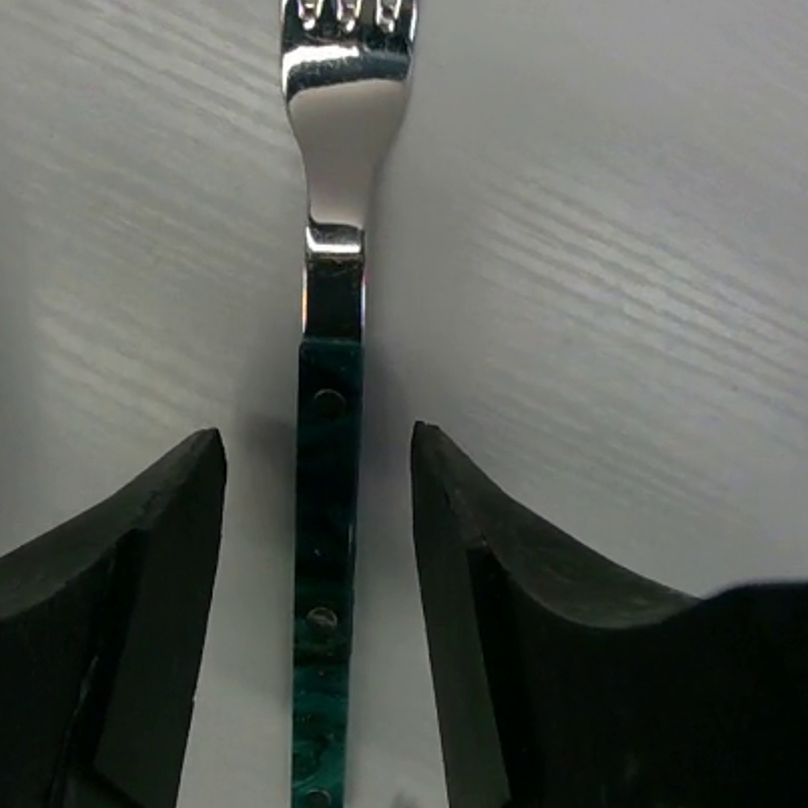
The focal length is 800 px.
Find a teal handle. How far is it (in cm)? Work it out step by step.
Position in the image: (329, 381)
Edge pixels: (295, 575), (351, 577)
Size in the image = √((351 - 295)² + (577 - 575)²) = 56 px
Physical size ≈ 1.1 cm
Distance = focal length × physical size / size in the image = 800 × 1.1 / 56 = 15.7 cm
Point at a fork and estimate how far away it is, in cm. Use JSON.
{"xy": [347, 51], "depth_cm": 13.9}
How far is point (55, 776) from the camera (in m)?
0.066
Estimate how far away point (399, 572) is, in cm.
16.7
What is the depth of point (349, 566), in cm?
15.7
